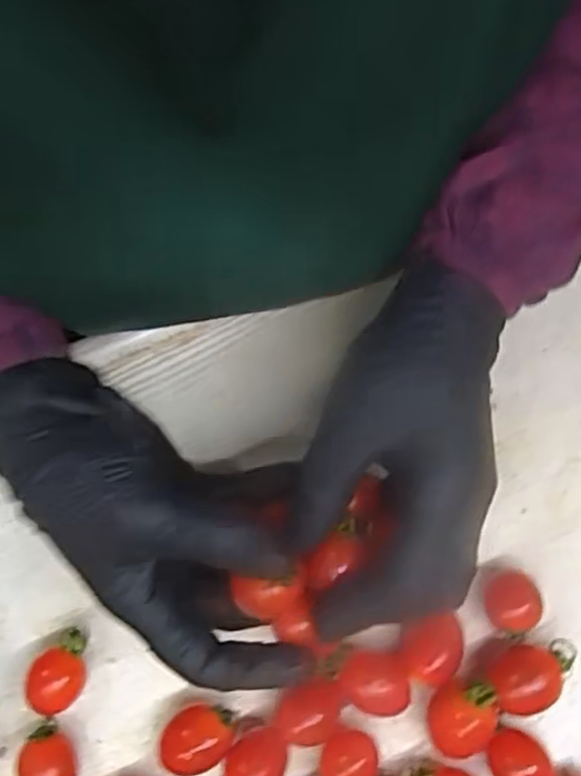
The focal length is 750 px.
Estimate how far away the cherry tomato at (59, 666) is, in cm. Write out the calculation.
Endpoints: (87, 636), (27, 704)
Physical size: about 3.9 cm
Size in the image = sqrt((87 - 27)^2 + (704 - 636)^2) = 91 px
Distance from the camera = focal length * physical size / size in the image = 750 * 3.9 / 91 = 32.1 cm
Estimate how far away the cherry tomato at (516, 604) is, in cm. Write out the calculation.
Endpoints: (512, 567), (512, 633)
Physical size: about 3.0 cm
Size in the image = 633 - 567 = 66 px
Distance from the camera = focal length * physical size / size in the image = 750 * 3.0 / 66 = 34.1 cm
